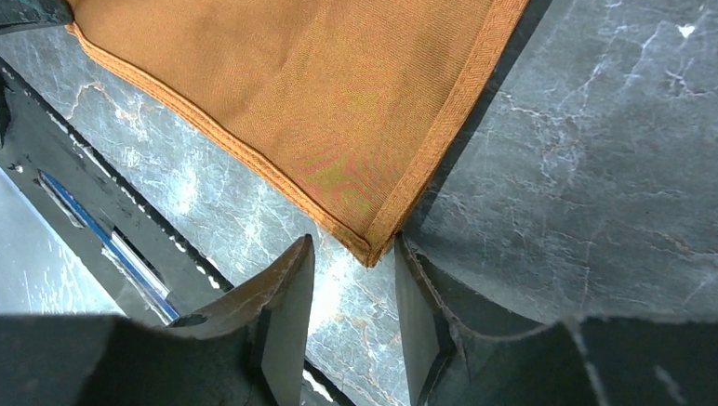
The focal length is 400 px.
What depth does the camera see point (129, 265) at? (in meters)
I'd estimate 0.29 m.
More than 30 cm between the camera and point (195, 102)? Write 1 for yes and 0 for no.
0
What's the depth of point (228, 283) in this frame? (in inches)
Estimated at 9 in.
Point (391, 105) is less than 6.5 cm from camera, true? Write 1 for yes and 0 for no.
0
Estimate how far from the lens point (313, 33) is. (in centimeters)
It's roughly 14 cm from the lens.
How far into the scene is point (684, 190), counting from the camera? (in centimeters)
10 cm or so.
